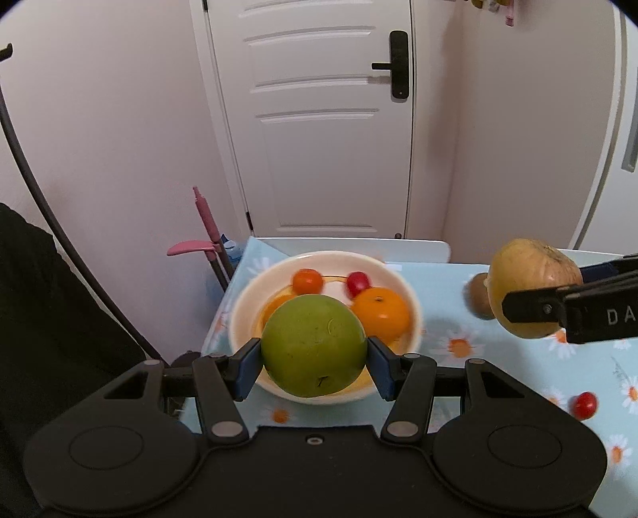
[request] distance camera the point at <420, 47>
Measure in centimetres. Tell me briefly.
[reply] From the lens, the point at <420, 47> is about 80.3 centimetres away.
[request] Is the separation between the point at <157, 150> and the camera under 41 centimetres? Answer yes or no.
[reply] No.
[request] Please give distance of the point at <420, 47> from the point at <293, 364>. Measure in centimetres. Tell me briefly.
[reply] The Euclidean distance from the point at <420, 47> to the point at <293, 364> measures 117.8 centimetres.
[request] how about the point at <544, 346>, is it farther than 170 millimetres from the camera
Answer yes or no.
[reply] Yes.
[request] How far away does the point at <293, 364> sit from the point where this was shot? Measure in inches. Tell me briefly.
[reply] From the lens, the point at <293, 364> is about 4.9 inches away.
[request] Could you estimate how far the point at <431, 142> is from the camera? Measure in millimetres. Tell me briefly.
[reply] Looking through the camera, the point at <431, 142> is about 1068 millimetres away.
